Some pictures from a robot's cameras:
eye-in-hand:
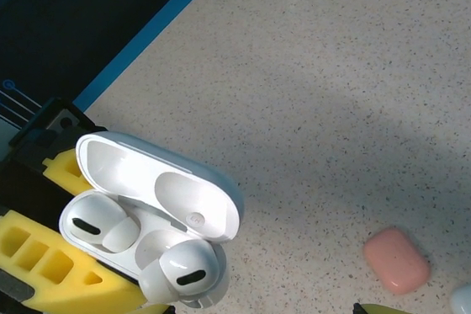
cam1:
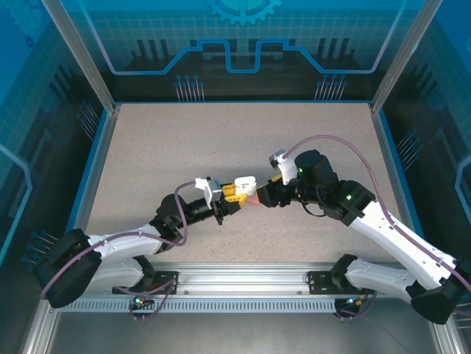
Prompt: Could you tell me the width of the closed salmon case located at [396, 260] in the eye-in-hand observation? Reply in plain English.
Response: For the closed salmon case located at [396, 260] in the eye-in-hand observation, the width is 6 centimeters.

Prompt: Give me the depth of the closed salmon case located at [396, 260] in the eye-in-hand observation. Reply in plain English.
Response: From the look of it, the closed salmon case located at [396, 260] in the eye-in-hand observation is 30 centimeters from the camera.

